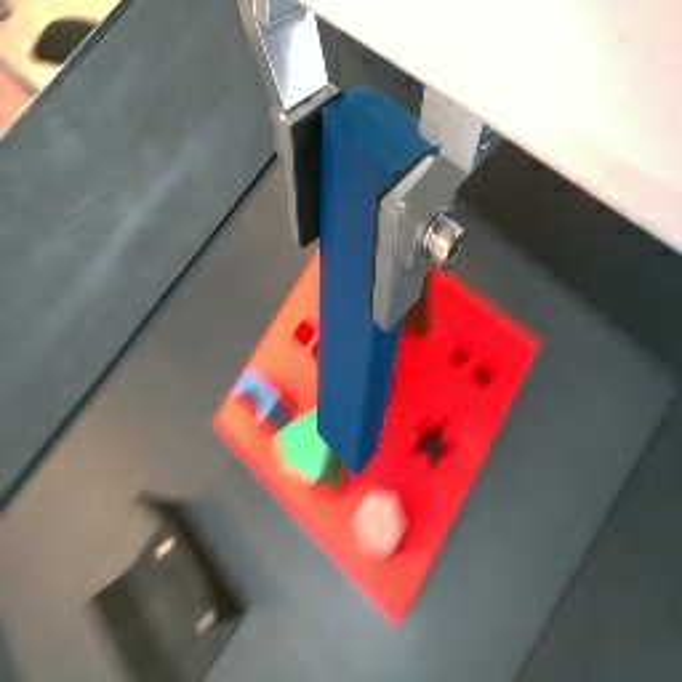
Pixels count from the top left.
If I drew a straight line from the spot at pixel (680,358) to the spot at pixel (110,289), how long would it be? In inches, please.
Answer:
Around 24.4 in
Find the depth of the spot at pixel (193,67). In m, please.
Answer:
Around 0.517 m
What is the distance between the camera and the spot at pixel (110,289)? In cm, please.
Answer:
Around 51.2 cm
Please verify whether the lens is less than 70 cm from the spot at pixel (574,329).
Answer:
Yes
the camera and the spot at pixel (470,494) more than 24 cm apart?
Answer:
Yes
